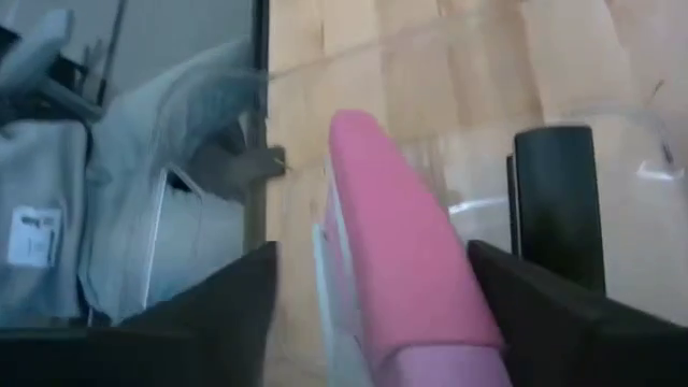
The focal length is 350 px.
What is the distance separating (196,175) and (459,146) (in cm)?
66.7

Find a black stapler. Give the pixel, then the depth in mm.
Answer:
(554, 199), 126 mm

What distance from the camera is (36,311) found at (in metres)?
0.61

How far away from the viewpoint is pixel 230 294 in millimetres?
70

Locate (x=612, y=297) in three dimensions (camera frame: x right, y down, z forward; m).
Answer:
(0.129, 0.048, 0.164)

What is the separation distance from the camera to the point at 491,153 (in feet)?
0.68

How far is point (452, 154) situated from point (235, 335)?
18.2 cm

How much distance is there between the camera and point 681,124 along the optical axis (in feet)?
0.57

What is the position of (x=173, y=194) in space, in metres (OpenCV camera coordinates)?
(-0.320, -0.003, 0.667)

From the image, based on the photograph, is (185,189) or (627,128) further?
(185,189)

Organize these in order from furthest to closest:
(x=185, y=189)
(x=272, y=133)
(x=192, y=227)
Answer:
(x=185, y=189) → (x=192, y=227) → (x=272, y=133)

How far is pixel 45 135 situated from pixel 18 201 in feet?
0.45

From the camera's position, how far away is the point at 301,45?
30.1 centimetres

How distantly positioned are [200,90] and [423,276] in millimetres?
748

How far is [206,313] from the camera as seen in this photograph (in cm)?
6.2

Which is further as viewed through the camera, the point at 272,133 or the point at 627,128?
the point at 272,133

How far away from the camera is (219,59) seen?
2.461 ft

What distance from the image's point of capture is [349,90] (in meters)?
0.27
